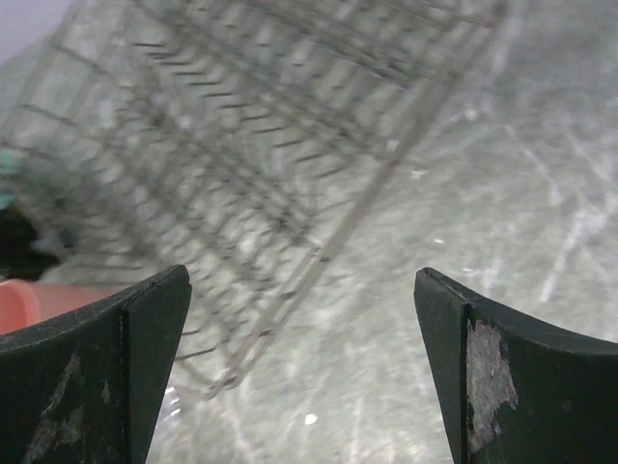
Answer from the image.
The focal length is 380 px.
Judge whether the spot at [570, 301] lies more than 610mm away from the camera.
no
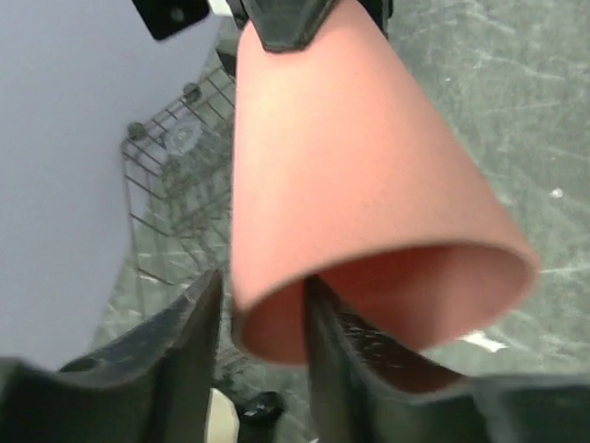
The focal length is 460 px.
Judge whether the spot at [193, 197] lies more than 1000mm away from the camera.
no
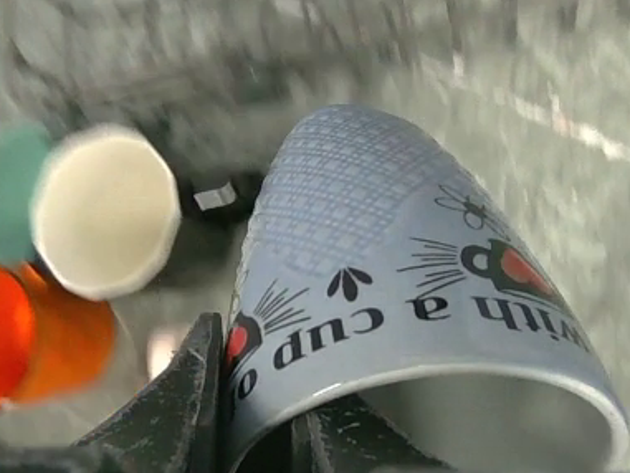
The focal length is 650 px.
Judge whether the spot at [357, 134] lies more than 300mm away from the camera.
no
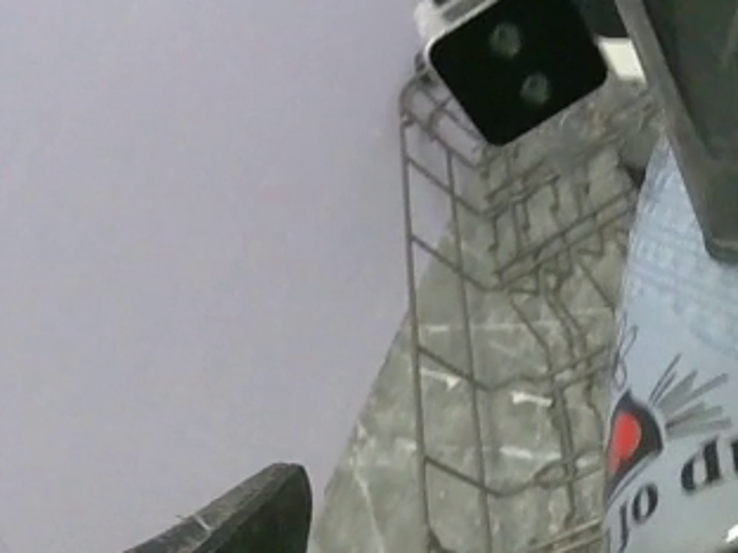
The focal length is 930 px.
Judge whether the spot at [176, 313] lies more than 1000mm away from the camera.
no
